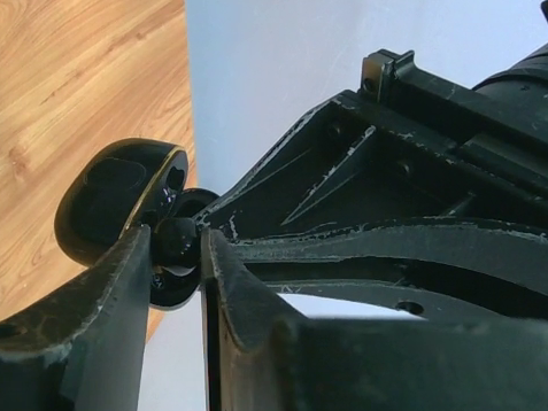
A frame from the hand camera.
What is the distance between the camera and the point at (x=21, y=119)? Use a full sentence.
The z-distance from the camera to the point at (x=21, y=119) is 0.367 metres.
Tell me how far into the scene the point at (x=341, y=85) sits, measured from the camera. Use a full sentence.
The camera sees the point at (x=341, y=85) at a depth of 0.688 metres.
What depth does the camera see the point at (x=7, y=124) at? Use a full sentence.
The point at (x=7, y=124) sits 0.354 metres from the camera.
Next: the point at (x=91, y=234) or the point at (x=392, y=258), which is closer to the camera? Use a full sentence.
Checking the point at (x=91, y=234) against the point at (x=392, y=258), the one with less depth is the point at (x=91, y=234).
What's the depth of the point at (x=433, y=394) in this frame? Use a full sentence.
The depth of the point at (x=433, y=394) is 0.033 metres.
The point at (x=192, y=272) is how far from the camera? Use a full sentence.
Relative to the camera, the point at (x=192, y=272) sits at a depth of 0.161 metres.
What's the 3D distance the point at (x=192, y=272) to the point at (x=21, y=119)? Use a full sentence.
From the point at (x=192, y=272) to the point at (x=21, y=119) it is 0.286 metres.
